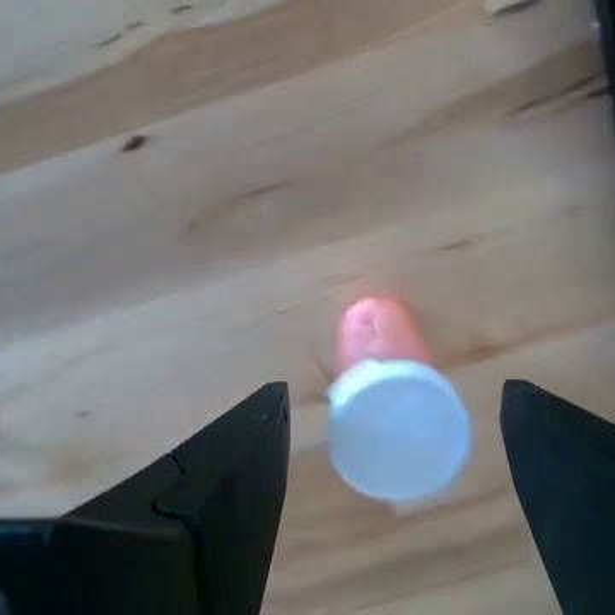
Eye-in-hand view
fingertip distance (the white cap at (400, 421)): 0.9 cm.
